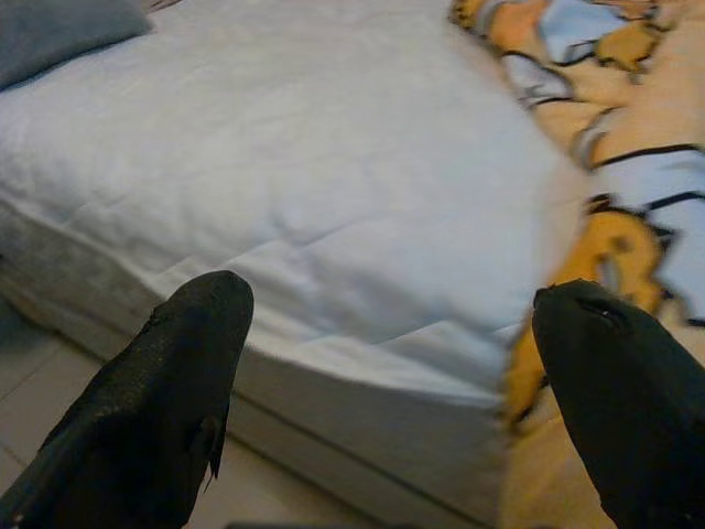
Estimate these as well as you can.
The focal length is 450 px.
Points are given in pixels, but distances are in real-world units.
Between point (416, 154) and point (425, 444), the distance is 0.284 metres.
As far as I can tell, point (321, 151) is 0.506 metres from the camera.
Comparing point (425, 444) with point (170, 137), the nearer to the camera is point (425, 444).
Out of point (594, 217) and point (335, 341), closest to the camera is point (594, 217).
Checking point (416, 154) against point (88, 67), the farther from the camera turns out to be point (88, 67).
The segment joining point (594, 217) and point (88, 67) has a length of 0.912 metres.
